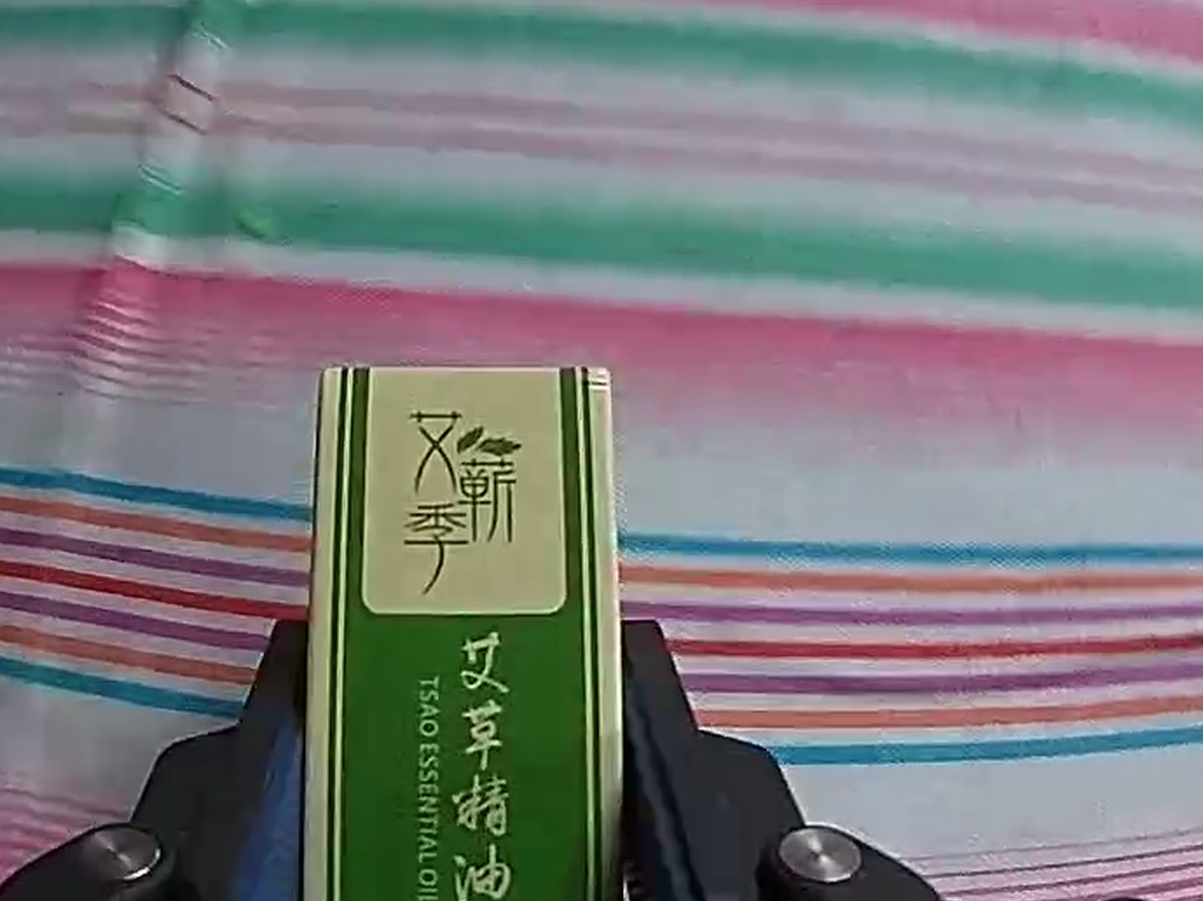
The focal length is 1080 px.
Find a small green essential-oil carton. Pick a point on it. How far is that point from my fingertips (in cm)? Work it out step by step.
Where the fingertips would meet: pixel (470, 661), depth ≈ 12.9 cm
Small green essential-oil carton: pixel (463, 683), depth ≈ 10.0 cm
Forward = object depth - fingertip depth = 10.0 - 12.9 = -2.9 cm
Right of the fingertips ≈ -0.1 cm
Down from the fingertips ≈ -0.6 cm
Straight-line distance = sqrt(forward^2 + right^2 + down^2) = sqrt((-2.9)^2 + (-0.1)^2 + (-0.6)^2) = 3.0 cm
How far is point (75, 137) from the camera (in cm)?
19.4
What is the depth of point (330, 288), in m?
0.177
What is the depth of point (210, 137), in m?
0.192
